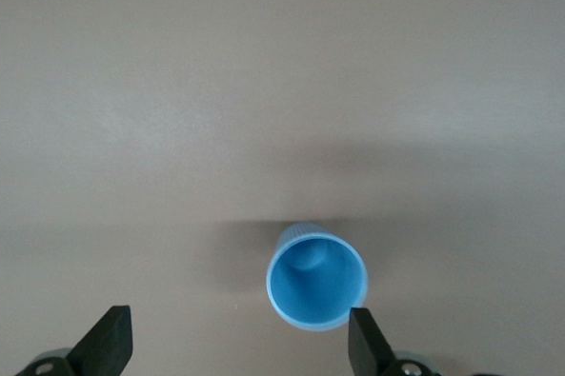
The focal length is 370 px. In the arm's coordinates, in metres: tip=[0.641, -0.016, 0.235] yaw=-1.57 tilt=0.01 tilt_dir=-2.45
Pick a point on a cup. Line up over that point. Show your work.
Cup: pixel (315, 275)
Spot straight below the gripper: (253, 227)
Offset right in the image ~ 0.063 m
Offset up in the image ~ -0.047 m
Image right, in the arm's axes = (cos(yaw), sin(yaw)) = (cos(-1.57), sin(-1.57)) = (0.001, -1.000)
Image up, in the arm's axes = (-sin(yaw), cos(yaw)) = (1.000, 0.001)
Move = offset right * image right + offset up * image up = 0.063 * (0.001, -1.000) + (-0.047) * (1.000, 0.001) = (-0.047, -0.063) m
Target = tip + move = (0.641, -0.016) + (-0.047, -0.063) = (0.594, -0.079) m
Length of the move = sqrt((-0.047)**2 + (-0.063)**2) = 0.079 m
Already lined up (within 0.02 m)? 0.079 >= 0.02, so no
